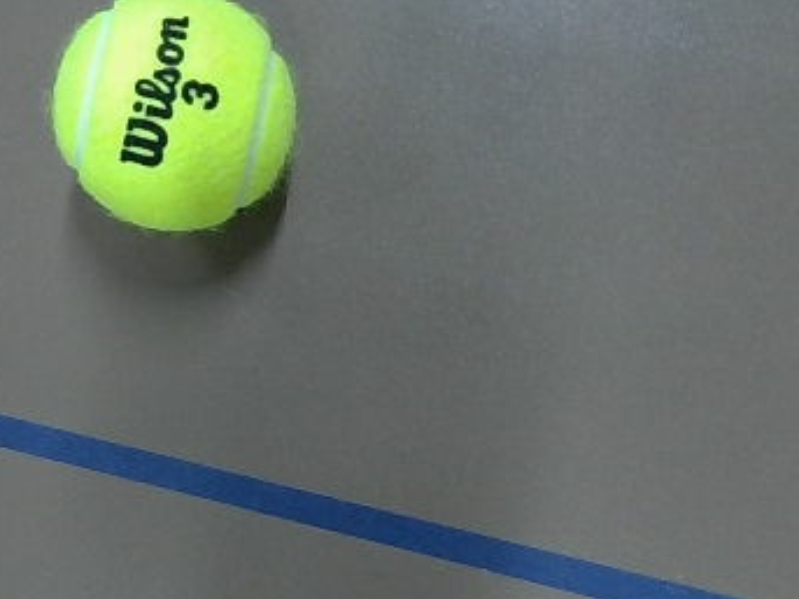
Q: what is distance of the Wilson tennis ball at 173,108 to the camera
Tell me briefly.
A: It's 281 millimeters away.
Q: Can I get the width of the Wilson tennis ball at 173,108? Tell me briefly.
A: Probably around 65 millimeters.
